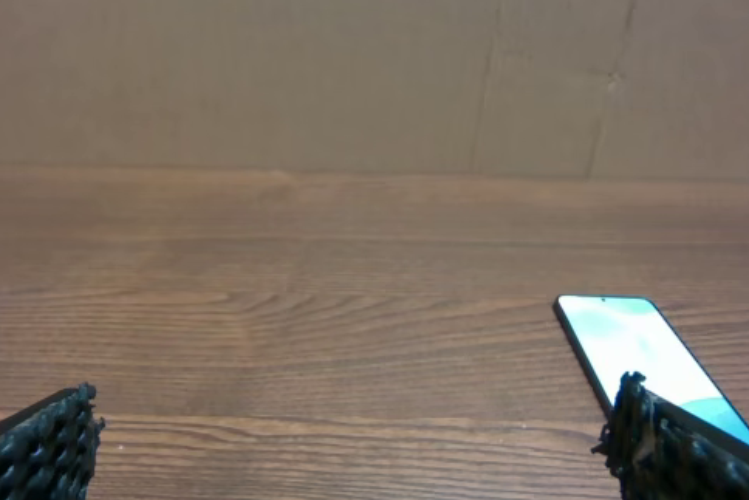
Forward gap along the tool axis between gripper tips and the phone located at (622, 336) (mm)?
219 mm.
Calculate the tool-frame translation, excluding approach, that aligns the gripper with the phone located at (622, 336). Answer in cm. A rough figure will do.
20 cm right, 15 cm down.
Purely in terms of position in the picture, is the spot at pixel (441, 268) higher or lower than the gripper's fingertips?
Higher.
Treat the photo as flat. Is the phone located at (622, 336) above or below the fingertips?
Above.
